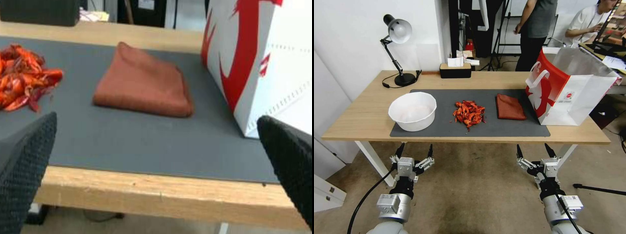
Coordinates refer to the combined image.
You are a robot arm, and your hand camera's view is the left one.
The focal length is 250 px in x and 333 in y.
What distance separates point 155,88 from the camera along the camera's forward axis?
0.398 metres

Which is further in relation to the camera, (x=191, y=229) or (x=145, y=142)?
(x=191, y=229)

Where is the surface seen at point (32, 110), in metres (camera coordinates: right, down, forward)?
(-0.169, -0.007, 0.326)

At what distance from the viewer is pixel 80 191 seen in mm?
243

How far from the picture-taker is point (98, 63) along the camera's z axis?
510 mm

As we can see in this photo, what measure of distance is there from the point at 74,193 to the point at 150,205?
0.077m

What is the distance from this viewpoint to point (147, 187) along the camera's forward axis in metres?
0.252

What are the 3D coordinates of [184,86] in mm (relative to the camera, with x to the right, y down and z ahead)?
(48, -39, 429)

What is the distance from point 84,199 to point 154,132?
0.387ft

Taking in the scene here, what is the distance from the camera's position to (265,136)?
12.4 centimetres

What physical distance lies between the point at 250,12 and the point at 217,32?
116 millimetres

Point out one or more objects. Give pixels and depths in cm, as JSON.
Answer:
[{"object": "folded rust-red towel", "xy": [142, 81], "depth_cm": 41.0}]

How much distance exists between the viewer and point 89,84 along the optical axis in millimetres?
419

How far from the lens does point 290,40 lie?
11.94 inches

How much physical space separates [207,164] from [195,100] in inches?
5.55

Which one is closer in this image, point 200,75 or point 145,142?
point 145,142

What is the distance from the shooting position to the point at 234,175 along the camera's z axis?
0.924ft

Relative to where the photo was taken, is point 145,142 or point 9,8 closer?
point 145,142
